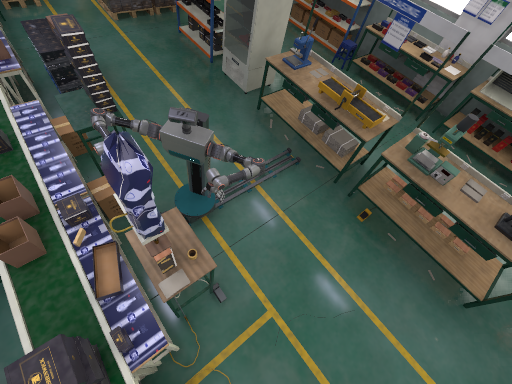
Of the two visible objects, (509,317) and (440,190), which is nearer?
(440,190)

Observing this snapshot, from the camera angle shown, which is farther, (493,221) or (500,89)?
(500,89)

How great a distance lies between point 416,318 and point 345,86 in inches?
107.67

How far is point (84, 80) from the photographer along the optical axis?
6.657 feet

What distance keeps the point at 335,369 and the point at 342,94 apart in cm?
281.0

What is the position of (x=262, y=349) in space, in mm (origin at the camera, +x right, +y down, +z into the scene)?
(59, 1422, 2254)

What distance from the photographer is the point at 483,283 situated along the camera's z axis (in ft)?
8.89

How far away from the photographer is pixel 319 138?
3582 millimetres

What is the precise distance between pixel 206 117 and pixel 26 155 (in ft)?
4.74

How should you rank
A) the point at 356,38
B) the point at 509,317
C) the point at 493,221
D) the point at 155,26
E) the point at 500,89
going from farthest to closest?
the point at 356,38
the point at 155,26
the point at 500,89
the point at 509,317
the point at 493,221

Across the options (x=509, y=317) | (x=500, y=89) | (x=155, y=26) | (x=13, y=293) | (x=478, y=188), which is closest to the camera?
(x=13, y=293)

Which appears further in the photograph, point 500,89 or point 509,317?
point 500,89

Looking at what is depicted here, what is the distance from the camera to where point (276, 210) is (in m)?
3.09

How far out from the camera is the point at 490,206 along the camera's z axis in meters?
2.52

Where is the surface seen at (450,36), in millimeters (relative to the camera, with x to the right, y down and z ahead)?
(1837, -1469, 2358)

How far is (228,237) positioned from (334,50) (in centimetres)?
491.3

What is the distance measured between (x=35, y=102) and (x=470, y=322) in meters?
4.90

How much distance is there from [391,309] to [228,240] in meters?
1.88

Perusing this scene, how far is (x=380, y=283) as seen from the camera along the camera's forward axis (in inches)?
109.44

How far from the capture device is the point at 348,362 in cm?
230.6

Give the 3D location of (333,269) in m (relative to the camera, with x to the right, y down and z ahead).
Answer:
(0.864, 0.864, 2.781)

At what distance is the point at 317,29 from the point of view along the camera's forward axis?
565.5cm

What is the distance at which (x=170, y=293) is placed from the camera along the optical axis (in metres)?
1.58
